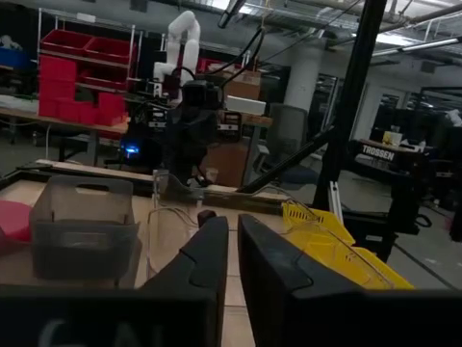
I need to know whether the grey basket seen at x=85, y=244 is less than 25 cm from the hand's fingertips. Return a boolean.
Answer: false
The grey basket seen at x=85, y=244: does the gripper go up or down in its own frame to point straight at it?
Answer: down
